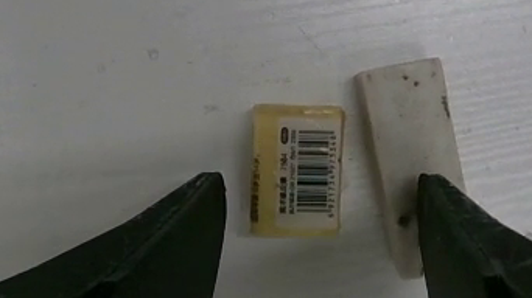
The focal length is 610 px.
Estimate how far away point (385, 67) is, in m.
0.152
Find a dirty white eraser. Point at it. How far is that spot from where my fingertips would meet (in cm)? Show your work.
Where the fingertips would meet: at (316, 186), depth ≈ 14.9 cm
Dirty white eraser: at (406, 160), depth ≈ 15.0 cm
Forward = object depth - fingertip depth = 15.0 - 14.9 = 0.1 cm
Right of the fingertips ≈ 2.2 cm
Down from the fingertips ≈ -0.6 cm
Distance = √(forward² + right² + down²) = √(0.1² + 2.2² + (-0.6)²) = 2.3 cm
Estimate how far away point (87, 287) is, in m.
0.078
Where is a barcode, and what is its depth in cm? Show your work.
Location: (297, 169)
Opposite edges: (313, 213), (314, 130)
Span in pixels = √((314 - 313)² + (213 - 130)²) = 83 px
Actual span ≈ 2.0 cm
Distance = focal length · actual span / span in pixels = 610 · 2.0 / 83 = 14.7 cm
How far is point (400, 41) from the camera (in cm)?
15.9
